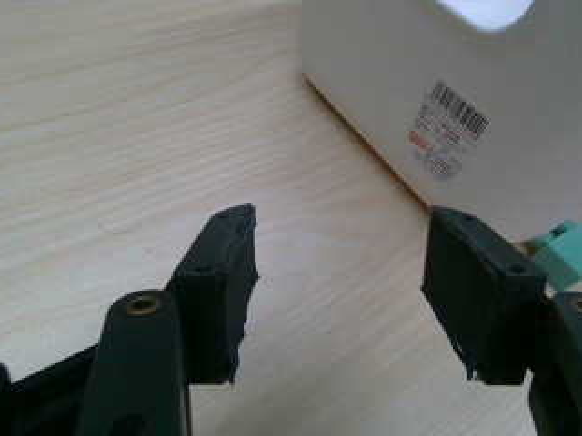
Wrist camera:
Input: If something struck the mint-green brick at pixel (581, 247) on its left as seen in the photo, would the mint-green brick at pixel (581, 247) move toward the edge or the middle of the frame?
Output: The edge.
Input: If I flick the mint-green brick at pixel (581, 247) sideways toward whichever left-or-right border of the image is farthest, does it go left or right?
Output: Left.
